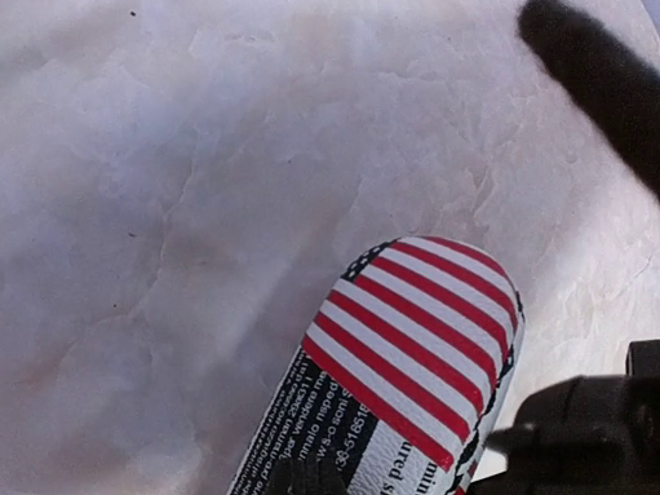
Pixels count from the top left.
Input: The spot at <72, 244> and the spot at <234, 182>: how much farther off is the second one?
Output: The spot at <234, 182> sits 2.5 cm further back.
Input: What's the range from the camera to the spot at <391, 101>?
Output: 17.4 cm, roughly.
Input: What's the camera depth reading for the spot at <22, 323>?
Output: 10.8 cm from the camera.
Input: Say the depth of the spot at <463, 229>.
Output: Its depth is about 18.4 cm.
